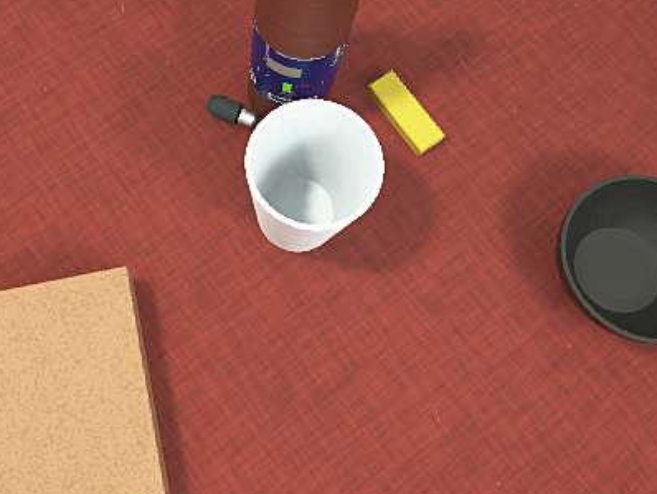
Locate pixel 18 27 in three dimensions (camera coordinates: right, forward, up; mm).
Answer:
(-235, 581, 166)

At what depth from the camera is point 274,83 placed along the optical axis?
1.707 ft

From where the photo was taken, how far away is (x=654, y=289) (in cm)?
59.3

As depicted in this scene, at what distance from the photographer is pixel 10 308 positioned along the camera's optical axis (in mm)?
493

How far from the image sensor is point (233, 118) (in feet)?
1.88

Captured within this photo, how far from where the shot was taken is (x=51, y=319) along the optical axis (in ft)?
1.63

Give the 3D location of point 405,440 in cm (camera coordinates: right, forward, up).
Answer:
(4.7, 55.3, -12.3)

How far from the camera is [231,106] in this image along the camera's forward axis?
57.1 cm

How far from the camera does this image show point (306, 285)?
566mm

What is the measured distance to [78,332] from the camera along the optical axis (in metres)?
0.50

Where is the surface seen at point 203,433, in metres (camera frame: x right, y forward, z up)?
(-0.082, 0.536, -0.121)

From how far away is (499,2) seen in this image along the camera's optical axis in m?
0.64
